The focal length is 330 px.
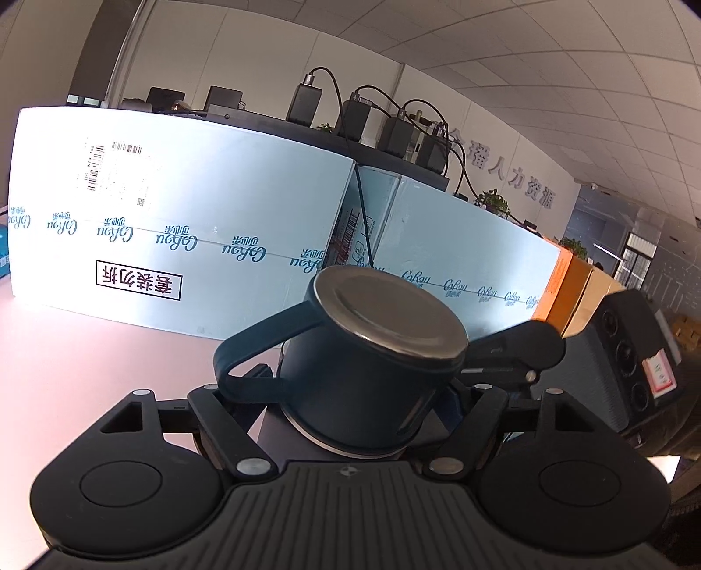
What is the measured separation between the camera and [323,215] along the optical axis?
392 millimetres

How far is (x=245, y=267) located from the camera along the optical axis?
395 millimetres

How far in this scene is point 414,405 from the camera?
10.1cm

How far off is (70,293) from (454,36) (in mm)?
3468

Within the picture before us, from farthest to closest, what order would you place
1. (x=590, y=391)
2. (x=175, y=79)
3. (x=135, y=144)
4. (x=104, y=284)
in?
1. (x=175, y=79)
2. (x=104, y=284)
3. (x=135, y=144)
4. (x=590, y=391)

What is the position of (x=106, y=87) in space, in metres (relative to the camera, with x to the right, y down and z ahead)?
(-2.680, -2.281, 2.297)

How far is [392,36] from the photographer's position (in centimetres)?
278.0

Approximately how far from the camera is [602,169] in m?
3.82

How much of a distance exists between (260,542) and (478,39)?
3452mm

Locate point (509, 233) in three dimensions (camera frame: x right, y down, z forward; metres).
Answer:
(0.284, -0.106, 0.527)

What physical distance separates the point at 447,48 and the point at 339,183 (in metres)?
3.51

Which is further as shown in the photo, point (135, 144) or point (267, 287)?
point (267, 287)

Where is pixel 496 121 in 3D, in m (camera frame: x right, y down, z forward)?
(2.266, -2.650, 4.179)

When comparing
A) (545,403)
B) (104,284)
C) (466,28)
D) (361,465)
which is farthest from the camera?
(466,28)

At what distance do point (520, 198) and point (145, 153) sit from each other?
5773 mm

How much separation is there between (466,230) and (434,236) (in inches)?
2.55

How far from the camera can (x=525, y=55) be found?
2070 millimetres

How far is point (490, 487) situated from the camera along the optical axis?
0.169 feet

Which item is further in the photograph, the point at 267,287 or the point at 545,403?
the point at 267,287

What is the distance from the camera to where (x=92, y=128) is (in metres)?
0.26

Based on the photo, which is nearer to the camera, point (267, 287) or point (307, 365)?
point (307, 365)

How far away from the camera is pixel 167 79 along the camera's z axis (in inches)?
108.54

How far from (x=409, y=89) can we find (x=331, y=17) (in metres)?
1.47
